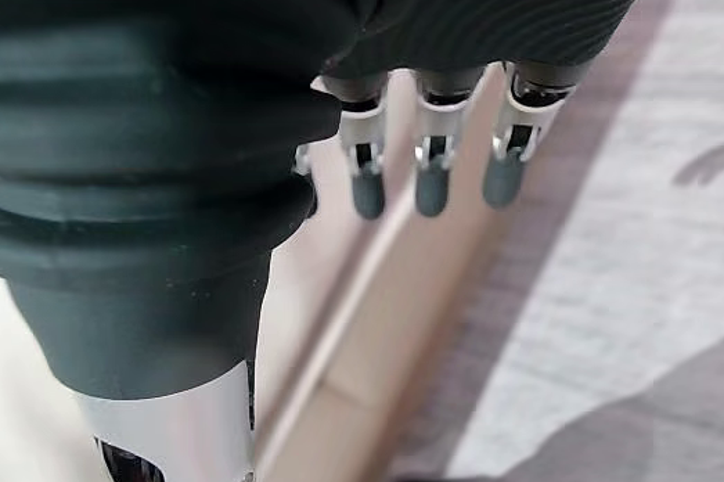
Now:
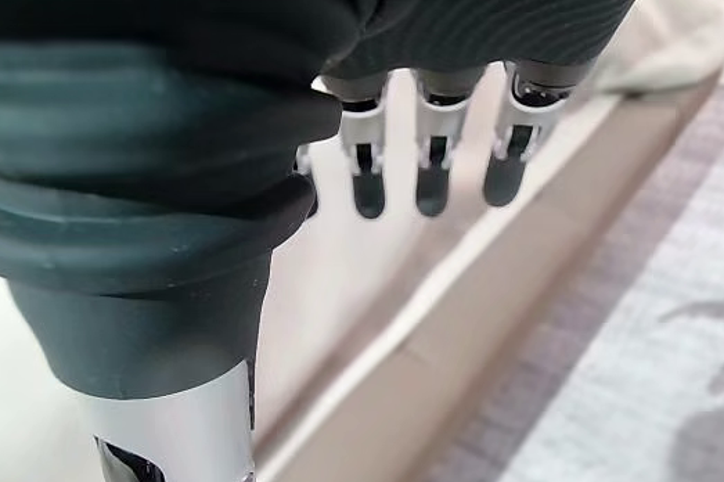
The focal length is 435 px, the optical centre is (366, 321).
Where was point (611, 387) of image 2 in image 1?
[615, 198]
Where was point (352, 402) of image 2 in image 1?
[388, 261]
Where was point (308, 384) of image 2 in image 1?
[349, 255]
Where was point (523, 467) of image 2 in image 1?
[546, 288]
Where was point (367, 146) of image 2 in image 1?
on the gripper
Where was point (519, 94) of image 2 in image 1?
on the gripper
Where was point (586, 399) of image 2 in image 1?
[594, 215]
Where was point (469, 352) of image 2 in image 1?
[477, 194]
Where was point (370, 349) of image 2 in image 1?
[392, 215]
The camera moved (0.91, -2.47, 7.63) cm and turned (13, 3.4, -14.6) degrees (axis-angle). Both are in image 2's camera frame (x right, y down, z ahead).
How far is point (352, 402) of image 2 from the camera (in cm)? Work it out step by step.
In image 1: (388, 261)
Lens distortion: small
Corrected for the turn = (388, 261) rotated by (-13, -3.4, 14.6) degrees = (364, 363)
Shift in y = 363 - 402 = -39 px
Pixels from centre = 363 - 321 = 42 px
Depth = (focal length * move down - pixels from centre * move ahead) / shift = (435 * (-2.47) - 42 * 7.63) / (-39) = (-1074.45 - 320.46) / (-39) = -1394.91 / (-39) = 35.8 cm
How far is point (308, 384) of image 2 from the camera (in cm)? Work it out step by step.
In image 1: (349, 255)
Lens distortion: small
Corrected for the turn = (349, 255) rotated by (-13, -3.4, 14.6) degrees = (328, 348)
Shift in y = 348 - 384 = -36 px
Pixels from centre = 348 - 321 = 27 px
Depth = (focal length * move down - pixels from centre * move ahead) / shift = (435 * (-2.47) - 27 * 7.63) / (-36) = (-1074.45 - 206.01) / (-36) = -1280.46 / (-36) = 35.6 cm
